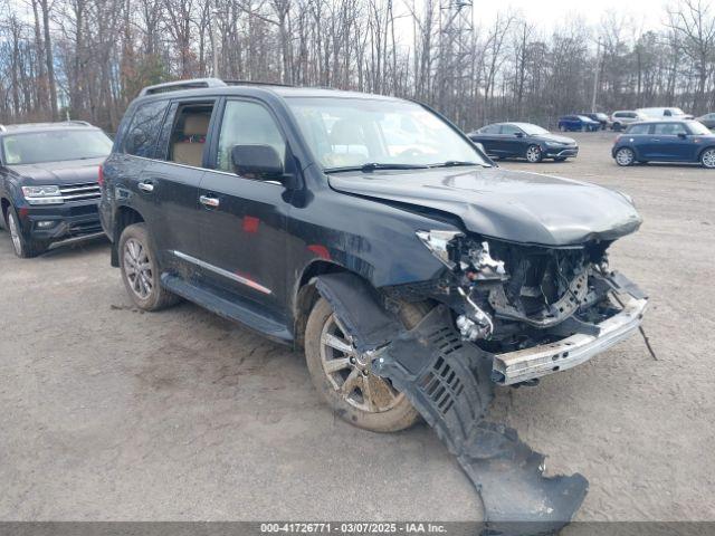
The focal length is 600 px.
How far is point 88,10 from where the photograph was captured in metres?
32.2

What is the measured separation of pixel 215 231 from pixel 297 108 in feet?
3.68

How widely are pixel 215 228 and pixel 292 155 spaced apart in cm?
98

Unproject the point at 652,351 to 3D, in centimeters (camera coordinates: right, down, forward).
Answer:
(225, 63, 457)

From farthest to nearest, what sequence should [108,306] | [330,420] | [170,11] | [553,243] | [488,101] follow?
[488,101] > [170,11] > [108,306] > [330,420] > [553,243]

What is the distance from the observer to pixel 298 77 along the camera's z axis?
29.5m

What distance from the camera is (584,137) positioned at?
136 feet

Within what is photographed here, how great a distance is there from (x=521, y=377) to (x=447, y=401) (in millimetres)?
393

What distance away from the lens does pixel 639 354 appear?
459 cm

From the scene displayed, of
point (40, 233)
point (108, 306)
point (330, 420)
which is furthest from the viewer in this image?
point (40, 233)

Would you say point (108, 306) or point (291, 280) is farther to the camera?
point (108, 306)

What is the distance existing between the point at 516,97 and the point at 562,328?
6353cm

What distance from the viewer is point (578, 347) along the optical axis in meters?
3.18

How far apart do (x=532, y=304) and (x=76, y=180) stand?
719cm

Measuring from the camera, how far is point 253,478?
3.16 metres

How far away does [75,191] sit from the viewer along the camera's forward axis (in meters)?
8.37

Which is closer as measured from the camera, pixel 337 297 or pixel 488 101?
pixel 337 297

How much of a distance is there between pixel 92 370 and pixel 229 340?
1080 mm

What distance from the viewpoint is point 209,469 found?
3244 millimetres

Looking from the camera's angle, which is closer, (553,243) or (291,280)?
(553,243)

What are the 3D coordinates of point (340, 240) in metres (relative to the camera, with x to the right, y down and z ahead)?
(-0.10, -0.16, 3.47)

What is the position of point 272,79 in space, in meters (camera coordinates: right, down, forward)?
(-4.22, -9.30, 29.61)

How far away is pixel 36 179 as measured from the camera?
8.27m
